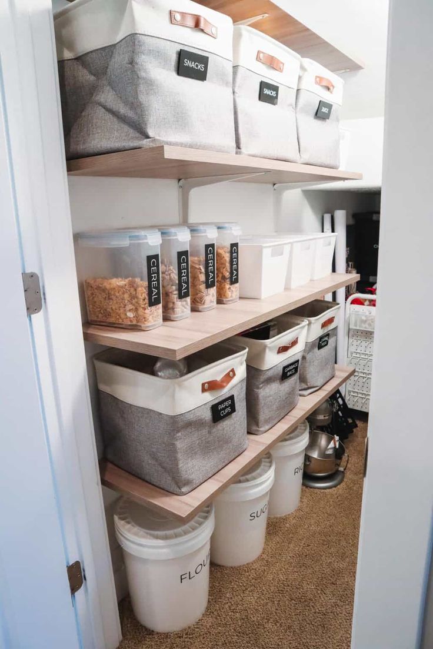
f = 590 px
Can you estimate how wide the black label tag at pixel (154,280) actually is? The breadth of the black label tag at pixel (154,280) is about 0.03 m.
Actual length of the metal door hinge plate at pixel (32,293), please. The physical length of the metal door hinge plate at pixel (32,293) comes to roughly 0.10 m.
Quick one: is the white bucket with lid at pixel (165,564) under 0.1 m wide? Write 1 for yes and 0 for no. 0
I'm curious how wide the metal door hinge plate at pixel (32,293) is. The real width of the metal door hinge plate at pixel (32,293) is roughly 0.04 m.
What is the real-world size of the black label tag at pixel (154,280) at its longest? In real life, the black label tag at pixel (154,280) is about 0.13 m long.
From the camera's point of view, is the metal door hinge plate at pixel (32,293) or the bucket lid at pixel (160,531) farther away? Looking at the bucket lid at pixel (160,531) and the metal door hinge plate at pixel (32,293), the one further back is the bucket lid.
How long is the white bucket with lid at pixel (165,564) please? The actual length of the white bucket with lid at pixel (165,564) is close to 0.36 m.
